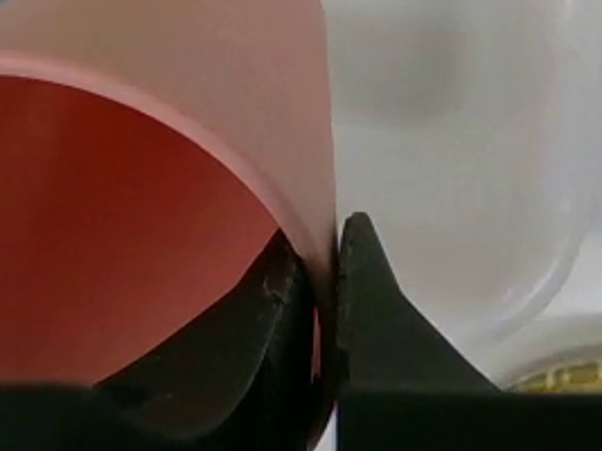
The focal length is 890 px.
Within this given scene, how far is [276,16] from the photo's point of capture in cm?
17.8

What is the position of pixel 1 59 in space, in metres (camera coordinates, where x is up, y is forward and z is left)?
(0.021, 0.110, 0.037)

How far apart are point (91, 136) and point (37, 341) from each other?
0.171 ft

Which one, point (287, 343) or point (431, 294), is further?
point (431, 294)

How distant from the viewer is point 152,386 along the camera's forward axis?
80mm

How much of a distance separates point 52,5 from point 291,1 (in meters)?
0.075

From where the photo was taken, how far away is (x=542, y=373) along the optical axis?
368mm

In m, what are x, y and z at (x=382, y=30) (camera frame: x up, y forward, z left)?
(0.079, 0.352, -0.033)

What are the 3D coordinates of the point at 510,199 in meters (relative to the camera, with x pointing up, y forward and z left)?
(0.008, 0.251, -0.060)

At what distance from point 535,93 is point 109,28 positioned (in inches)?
5.67

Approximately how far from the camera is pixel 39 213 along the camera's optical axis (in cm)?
18.8

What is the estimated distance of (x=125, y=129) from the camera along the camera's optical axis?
213 millimetres

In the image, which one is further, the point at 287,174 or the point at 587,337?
the point at 587,337

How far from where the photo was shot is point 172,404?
75 millimetres

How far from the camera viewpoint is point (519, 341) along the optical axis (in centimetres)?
38.6

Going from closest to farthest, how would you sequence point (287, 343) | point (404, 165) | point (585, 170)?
1. point (287, 343)
2. point (585, 170)
3. point (404, 165)

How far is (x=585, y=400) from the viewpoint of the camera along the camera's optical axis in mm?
34

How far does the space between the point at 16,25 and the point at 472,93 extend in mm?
255

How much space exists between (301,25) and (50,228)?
2.71 inches

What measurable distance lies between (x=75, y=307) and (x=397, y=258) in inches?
4.57

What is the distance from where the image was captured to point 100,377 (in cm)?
17.5

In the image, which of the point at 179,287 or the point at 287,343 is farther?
the point at 179,287

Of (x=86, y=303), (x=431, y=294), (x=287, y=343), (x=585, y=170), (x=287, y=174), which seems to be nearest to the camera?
(x=287, y=343)
